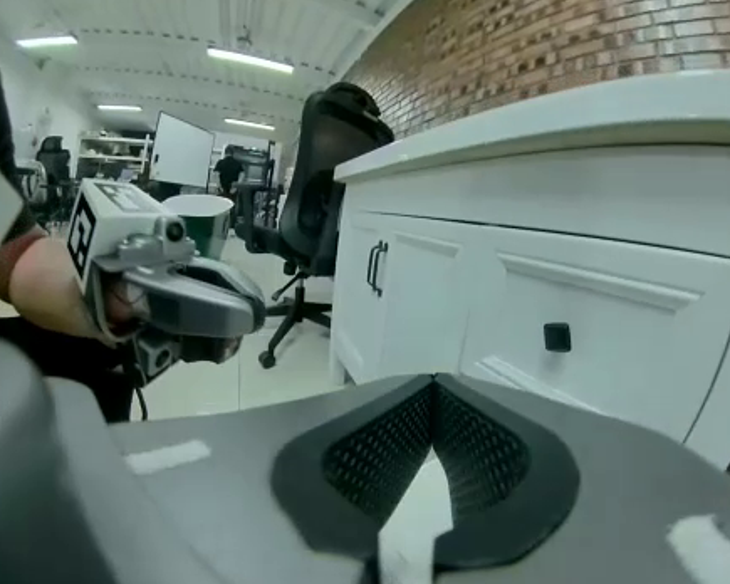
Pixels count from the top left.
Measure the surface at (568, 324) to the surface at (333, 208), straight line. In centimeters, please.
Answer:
About 97.0 centimetres.
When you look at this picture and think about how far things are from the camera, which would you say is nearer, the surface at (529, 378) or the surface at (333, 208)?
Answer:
The surface at (529, 378).
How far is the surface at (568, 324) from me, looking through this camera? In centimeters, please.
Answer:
About 20.4 centimetres.
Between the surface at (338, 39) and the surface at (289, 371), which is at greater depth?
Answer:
The surface at (338, 39).
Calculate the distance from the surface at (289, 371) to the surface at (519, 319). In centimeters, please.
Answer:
About 99.7 centimetres.
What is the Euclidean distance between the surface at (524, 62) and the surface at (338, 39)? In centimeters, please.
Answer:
About 309.7 centimetres.
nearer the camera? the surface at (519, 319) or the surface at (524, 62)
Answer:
The surface at (519, 319).
